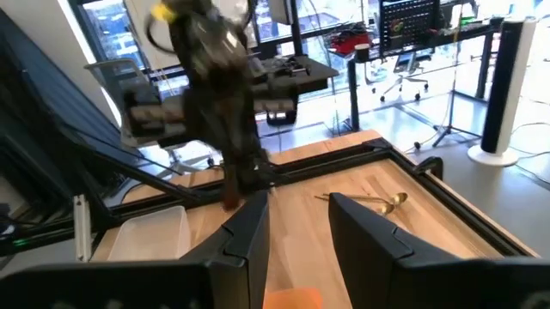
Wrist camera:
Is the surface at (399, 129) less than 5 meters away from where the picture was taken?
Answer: Yes.
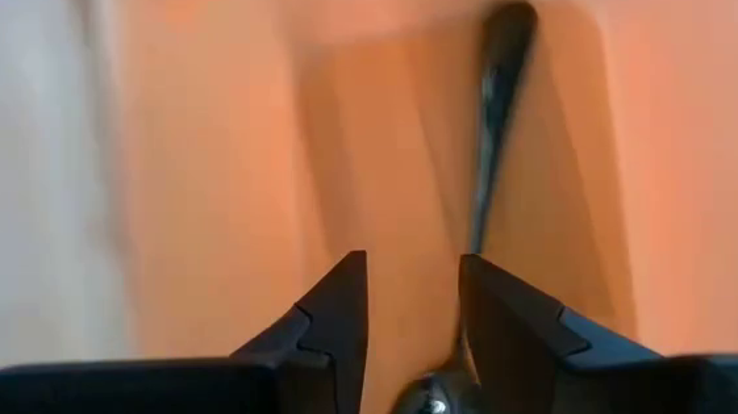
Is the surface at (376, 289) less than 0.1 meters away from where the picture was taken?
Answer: No.
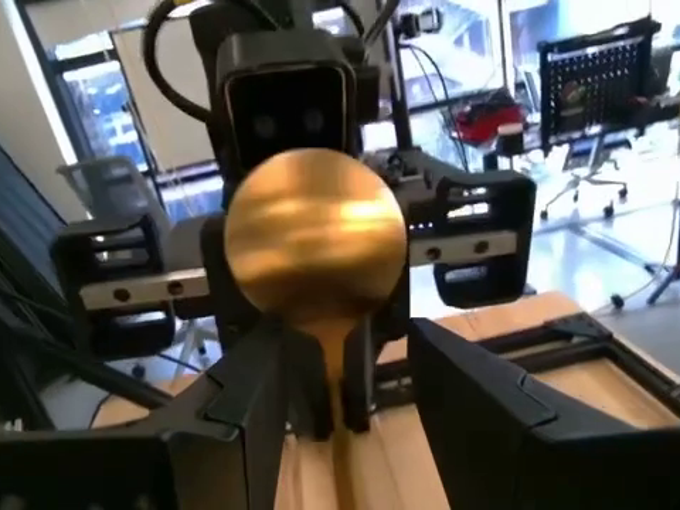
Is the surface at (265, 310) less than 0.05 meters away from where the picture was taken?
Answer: No.
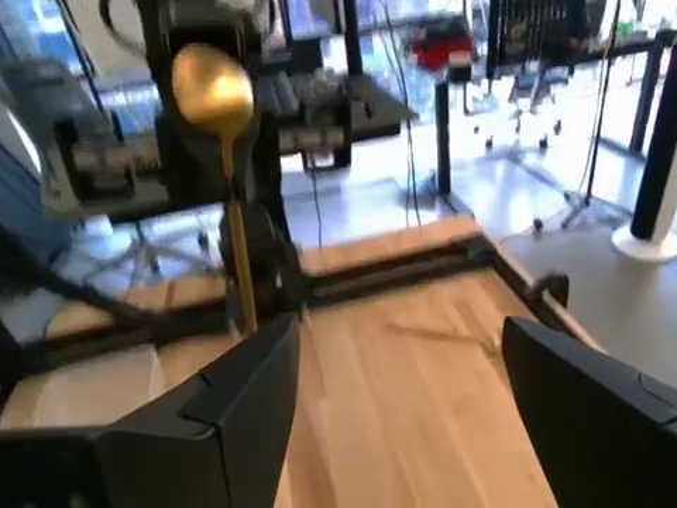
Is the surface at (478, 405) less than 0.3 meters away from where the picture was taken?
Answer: No.
